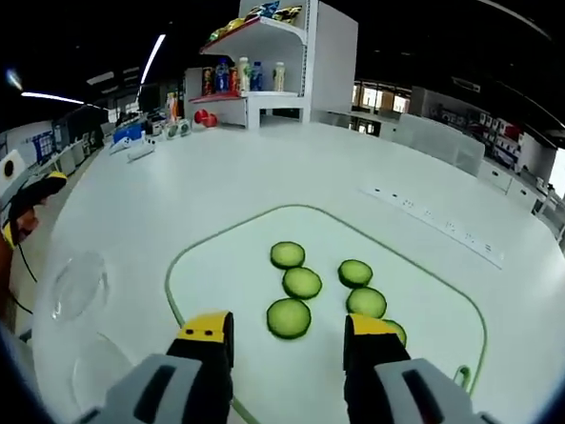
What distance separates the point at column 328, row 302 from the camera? The distance between the lens and the point at column 328, row 302 is 0.145 m.
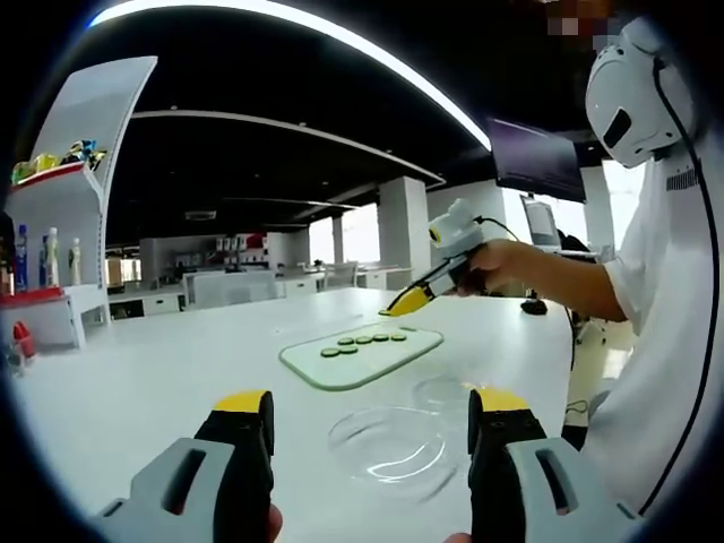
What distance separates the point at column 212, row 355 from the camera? The distance between the lens and the point at column 212, row 355 is 0.378 m.
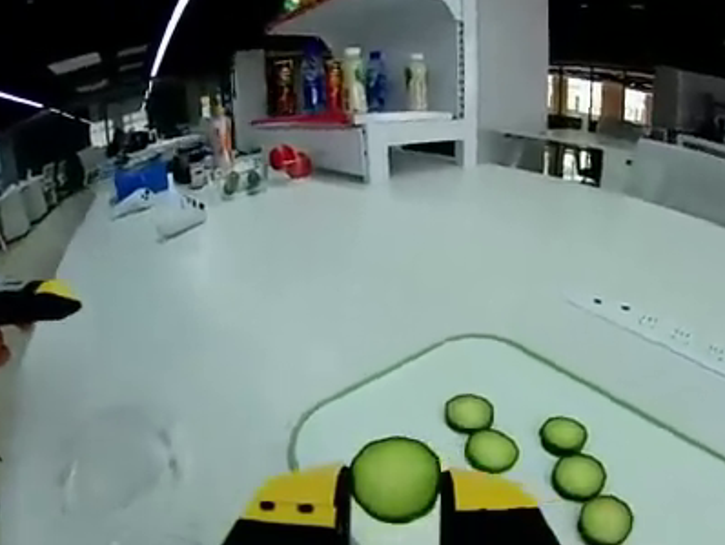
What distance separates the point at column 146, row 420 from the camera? The distance between the lens and the point at column 146, row 420 is 0.253 m.
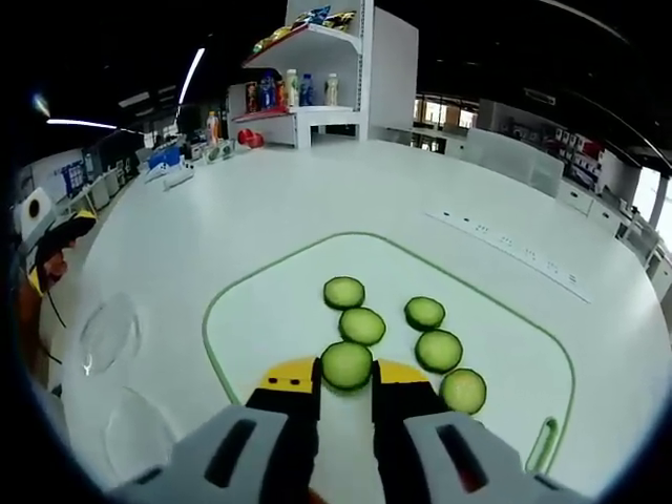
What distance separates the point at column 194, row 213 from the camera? The distance between the lens and the point at column 194, row 213 is 0.316 m.
